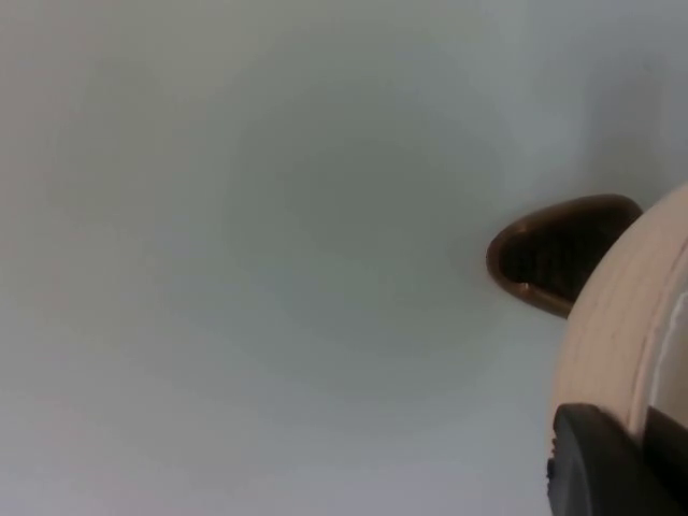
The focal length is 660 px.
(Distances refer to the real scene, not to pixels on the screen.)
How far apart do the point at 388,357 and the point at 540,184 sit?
137 millimetres

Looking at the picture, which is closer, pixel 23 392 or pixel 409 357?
pixel 23 392

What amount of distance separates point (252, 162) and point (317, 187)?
0.124 ft

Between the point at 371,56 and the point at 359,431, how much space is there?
0.693 feet

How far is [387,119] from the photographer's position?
37.7cm

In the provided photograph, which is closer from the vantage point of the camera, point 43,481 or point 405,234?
point 43,481

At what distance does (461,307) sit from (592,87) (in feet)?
0.532

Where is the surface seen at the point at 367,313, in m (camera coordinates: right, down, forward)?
(0.010, 0.024, 0.357)

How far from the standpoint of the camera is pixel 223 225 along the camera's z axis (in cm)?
35.1

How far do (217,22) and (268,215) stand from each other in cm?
11.2

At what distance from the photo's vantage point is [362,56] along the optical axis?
381 mm

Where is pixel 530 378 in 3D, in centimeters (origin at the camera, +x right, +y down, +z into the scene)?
(10.1, 6.1, 36.8)

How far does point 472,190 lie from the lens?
38.0 cm

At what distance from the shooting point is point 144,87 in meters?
0.354

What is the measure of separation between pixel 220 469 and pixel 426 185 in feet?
0.618

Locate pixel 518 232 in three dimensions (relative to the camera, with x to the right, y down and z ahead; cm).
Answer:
(9.2, -2.0, 35.7)

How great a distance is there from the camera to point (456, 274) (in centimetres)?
37.0

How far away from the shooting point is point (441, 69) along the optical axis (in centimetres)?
38.9

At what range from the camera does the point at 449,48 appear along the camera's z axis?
39.2 cm

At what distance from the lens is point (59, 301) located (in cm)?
33.0

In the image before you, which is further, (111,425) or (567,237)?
(567,237)
